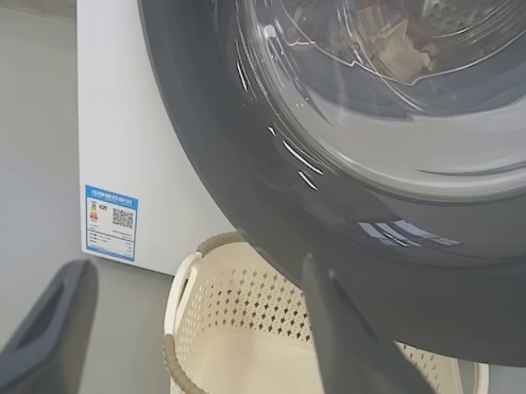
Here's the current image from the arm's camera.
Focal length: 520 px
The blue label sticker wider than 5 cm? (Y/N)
Y

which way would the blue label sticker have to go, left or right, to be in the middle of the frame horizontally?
right

